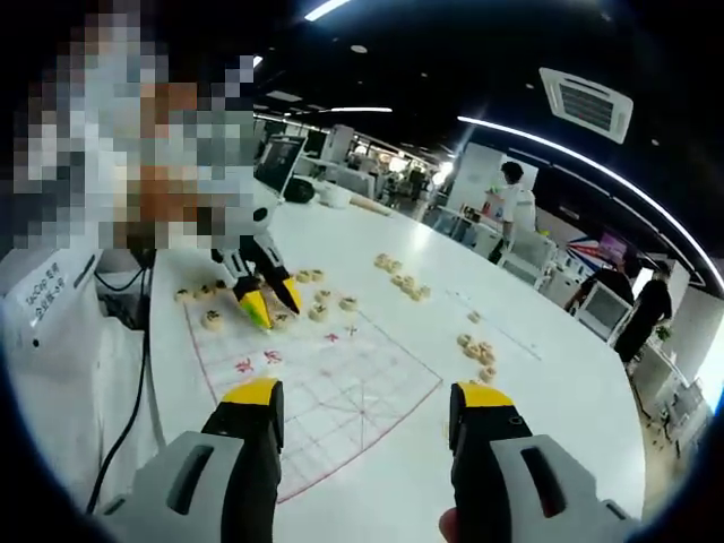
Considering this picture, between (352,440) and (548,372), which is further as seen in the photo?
(548,372)

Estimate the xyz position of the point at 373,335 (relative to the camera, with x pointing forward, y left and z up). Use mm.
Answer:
(337, -11, -88)

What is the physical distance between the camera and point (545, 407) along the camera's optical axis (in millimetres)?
262

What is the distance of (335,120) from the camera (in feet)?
15.687

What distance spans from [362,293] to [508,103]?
12.374ft

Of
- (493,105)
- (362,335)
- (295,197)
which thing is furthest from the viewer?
(493,105)

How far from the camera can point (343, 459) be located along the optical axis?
0.163 m

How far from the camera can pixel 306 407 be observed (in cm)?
20.3

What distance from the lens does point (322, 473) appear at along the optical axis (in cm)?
14.6

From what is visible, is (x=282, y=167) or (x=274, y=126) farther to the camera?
(x=274, y=126)

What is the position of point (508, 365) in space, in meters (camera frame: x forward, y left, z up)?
(0.347, -0.253, -0.163)

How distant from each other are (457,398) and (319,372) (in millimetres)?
190

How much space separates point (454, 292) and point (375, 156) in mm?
5189

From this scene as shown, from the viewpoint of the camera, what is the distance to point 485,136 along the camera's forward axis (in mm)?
4191

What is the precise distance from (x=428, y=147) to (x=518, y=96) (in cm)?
286.3

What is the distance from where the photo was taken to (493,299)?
608mm

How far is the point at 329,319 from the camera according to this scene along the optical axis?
340 millimetres

